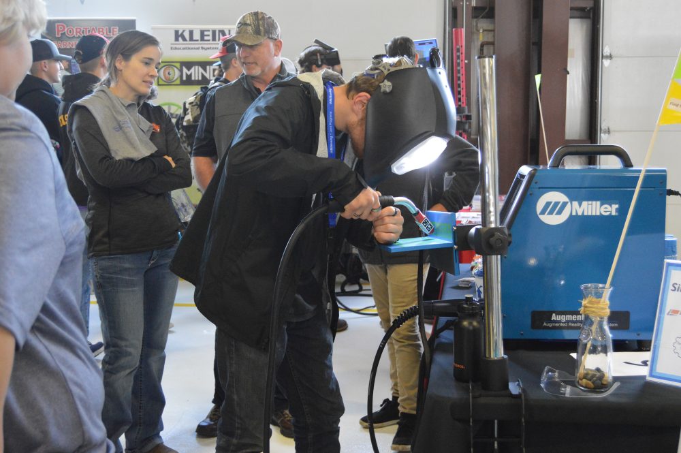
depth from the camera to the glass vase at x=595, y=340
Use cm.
211 cm

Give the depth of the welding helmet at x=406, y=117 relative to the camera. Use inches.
91 in

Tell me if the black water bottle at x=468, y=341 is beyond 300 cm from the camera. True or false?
false

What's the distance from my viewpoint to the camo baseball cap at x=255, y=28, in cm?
360 cm

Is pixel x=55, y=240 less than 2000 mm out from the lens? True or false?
true

